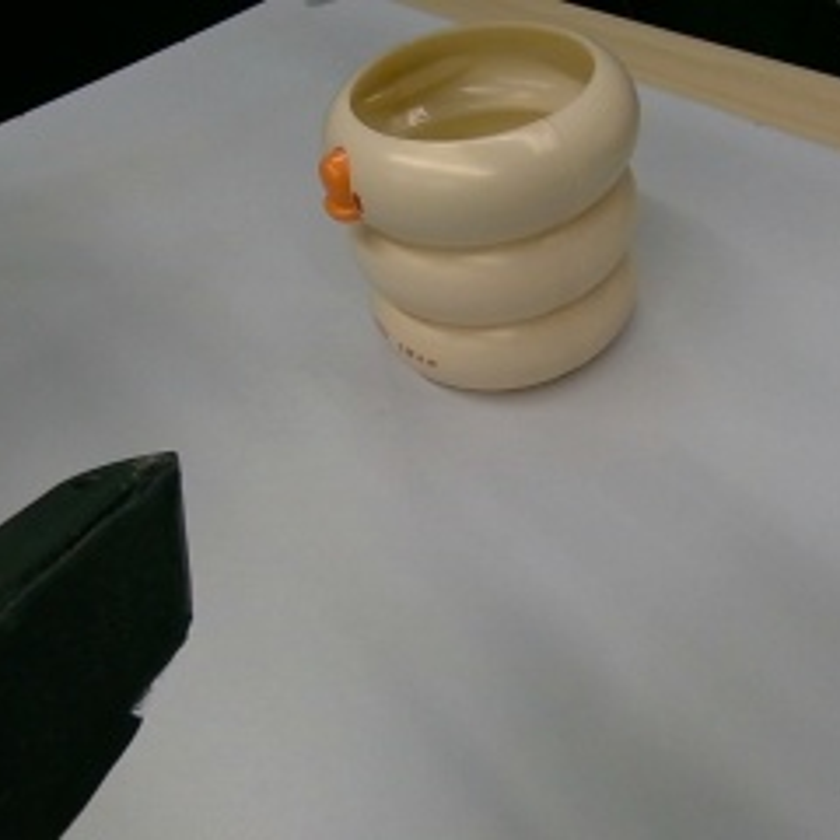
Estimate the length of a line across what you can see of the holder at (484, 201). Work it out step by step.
Physical size ≈ 10.1 cm
Edge pixels: (323, 206), (635, 206)
Size in the image = 635 − 323 = 312 px
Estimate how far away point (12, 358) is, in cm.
34.0
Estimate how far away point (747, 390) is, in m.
0.27
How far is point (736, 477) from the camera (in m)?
0.25
